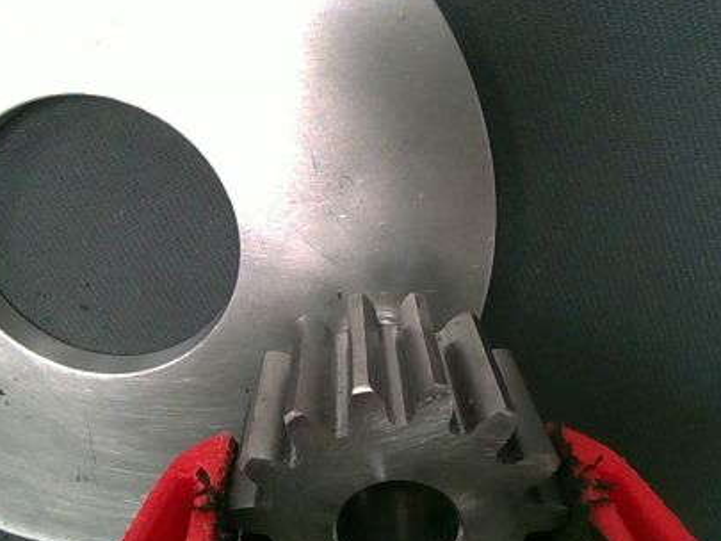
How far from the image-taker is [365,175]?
11.2 cm

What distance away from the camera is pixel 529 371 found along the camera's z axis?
133mm

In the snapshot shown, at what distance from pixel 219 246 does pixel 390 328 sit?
1.68 inches

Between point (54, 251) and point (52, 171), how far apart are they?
0.015 m

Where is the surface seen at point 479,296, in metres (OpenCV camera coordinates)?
(0.020, 0.005, 0.119)

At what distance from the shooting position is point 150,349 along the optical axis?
0.421 ft

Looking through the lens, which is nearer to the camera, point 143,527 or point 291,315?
point 143,527

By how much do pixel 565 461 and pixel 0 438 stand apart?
10.4 centimetres

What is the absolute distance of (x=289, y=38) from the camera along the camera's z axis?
104 millimetres

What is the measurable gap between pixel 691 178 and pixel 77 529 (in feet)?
0.441

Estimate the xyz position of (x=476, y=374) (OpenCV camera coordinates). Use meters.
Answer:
(0.014, 0.013, 0.084)

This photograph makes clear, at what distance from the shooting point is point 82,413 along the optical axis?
0.126 metres

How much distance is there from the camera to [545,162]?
0.118m

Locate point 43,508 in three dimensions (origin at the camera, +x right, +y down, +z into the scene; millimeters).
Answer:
(-64, 48, 133)

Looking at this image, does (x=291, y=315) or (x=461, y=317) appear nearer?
(x=461, y=317)

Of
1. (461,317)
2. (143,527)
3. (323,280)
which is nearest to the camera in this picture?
(143,527)

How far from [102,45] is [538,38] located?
6.8cm

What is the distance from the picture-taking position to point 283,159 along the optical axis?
0.111 m

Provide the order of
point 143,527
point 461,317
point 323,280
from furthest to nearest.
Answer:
1. point 323,280
2. point 461,317
3. point 143,527

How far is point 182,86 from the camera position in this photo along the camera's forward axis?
4.19 inches

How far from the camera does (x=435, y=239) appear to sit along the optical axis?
0.381 ft

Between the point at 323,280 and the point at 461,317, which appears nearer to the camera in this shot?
the point at 461,317

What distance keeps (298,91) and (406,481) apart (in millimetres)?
60
